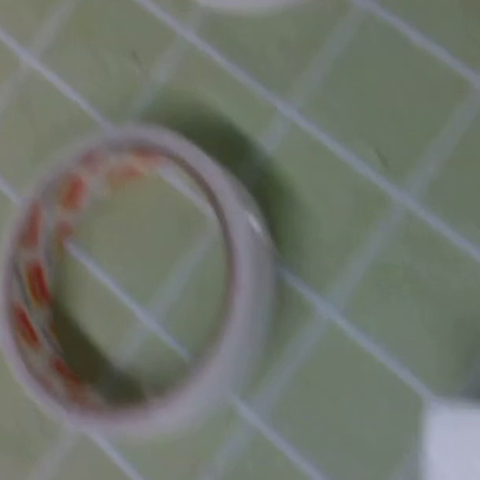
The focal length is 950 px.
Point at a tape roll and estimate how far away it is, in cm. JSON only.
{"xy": [112, 159], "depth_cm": 34.4}
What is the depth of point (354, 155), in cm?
30.0
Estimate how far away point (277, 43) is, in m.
0.316
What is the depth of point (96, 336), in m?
0.352
